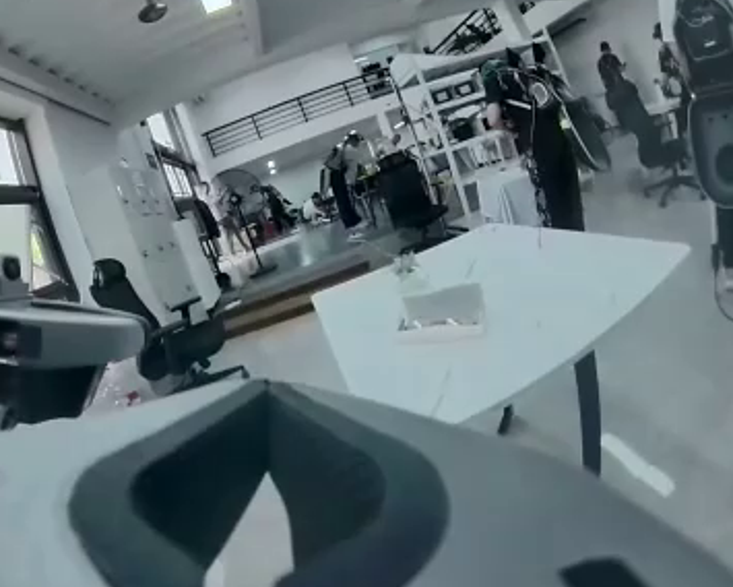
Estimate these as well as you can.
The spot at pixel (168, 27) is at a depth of 1609 millimeters.
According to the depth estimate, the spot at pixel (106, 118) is 2152 millimeters from the camera.
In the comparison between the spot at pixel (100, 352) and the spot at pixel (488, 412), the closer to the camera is the spot at pixel (100, 352).
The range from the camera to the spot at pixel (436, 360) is 531 millimeters.
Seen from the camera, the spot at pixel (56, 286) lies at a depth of 1636 millimeters.
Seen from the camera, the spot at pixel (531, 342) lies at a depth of 490 millimeters.
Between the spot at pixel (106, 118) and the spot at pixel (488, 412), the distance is 3834 millimeters.
